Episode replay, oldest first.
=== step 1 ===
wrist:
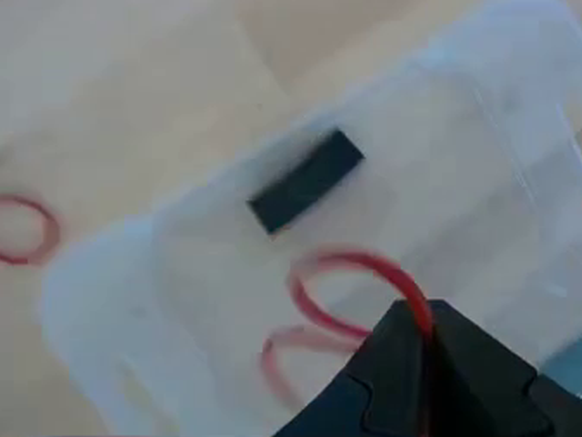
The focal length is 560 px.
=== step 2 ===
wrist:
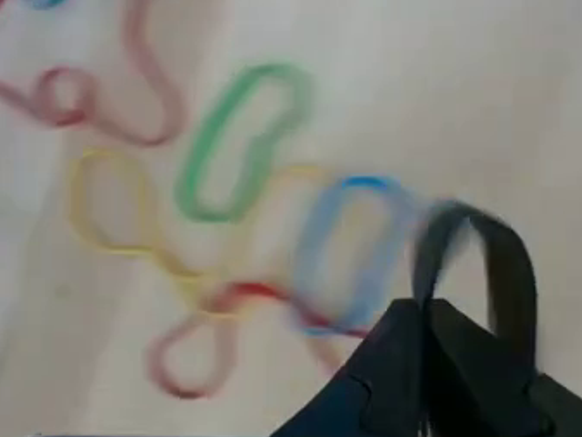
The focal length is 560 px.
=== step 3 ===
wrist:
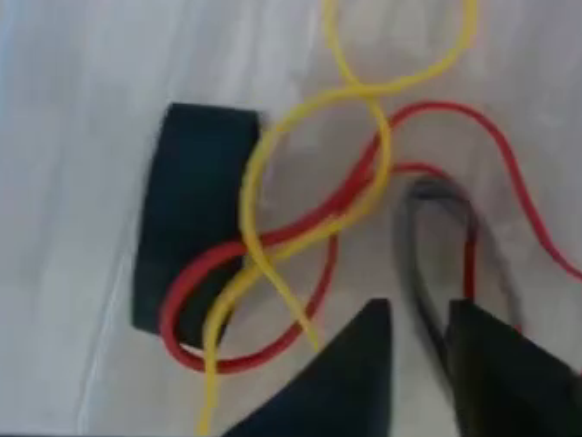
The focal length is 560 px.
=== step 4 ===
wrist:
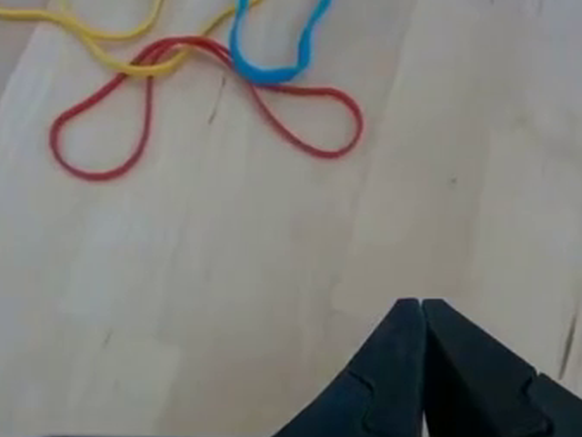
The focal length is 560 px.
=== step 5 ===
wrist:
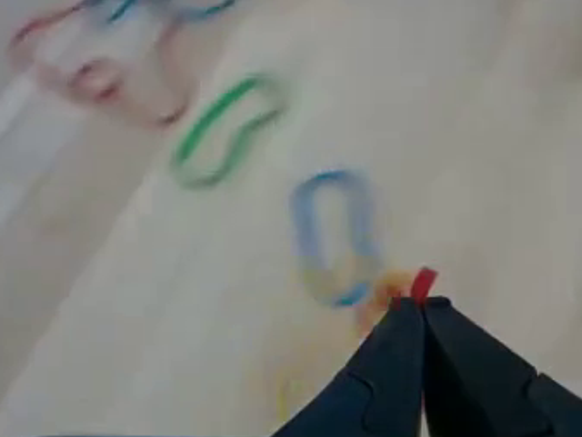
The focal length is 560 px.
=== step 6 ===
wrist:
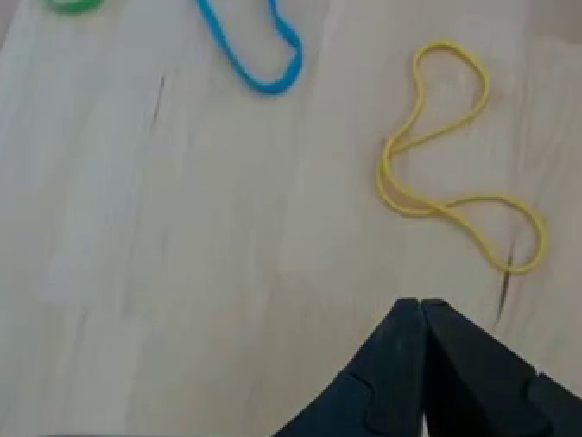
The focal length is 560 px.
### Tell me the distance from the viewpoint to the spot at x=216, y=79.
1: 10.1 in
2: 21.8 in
1

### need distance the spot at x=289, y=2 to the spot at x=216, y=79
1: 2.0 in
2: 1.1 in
1

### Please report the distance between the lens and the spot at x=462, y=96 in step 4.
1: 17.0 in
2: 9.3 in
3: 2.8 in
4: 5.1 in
2

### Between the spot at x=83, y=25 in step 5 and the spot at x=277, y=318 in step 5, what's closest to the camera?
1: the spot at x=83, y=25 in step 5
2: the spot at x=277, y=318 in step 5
2

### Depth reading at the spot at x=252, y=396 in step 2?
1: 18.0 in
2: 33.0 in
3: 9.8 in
3

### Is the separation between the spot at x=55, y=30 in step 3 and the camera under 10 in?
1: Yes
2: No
1

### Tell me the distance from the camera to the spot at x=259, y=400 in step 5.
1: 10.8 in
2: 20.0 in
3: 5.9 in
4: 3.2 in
1

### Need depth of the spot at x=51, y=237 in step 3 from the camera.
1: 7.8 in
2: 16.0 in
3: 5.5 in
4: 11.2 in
3

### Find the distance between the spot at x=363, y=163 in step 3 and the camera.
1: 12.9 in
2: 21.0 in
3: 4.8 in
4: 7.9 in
3

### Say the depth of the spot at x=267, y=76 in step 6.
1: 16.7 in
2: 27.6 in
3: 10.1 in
3

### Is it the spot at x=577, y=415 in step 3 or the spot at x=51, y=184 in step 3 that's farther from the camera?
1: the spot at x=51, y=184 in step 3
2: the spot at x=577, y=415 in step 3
1

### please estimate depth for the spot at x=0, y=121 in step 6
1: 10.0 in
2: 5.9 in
1

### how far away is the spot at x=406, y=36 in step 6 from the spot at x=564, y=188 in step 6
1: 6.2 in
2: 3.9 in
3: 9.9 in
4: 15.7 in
2

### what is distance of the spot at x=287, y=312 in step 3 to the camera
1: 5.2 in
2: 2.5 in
1

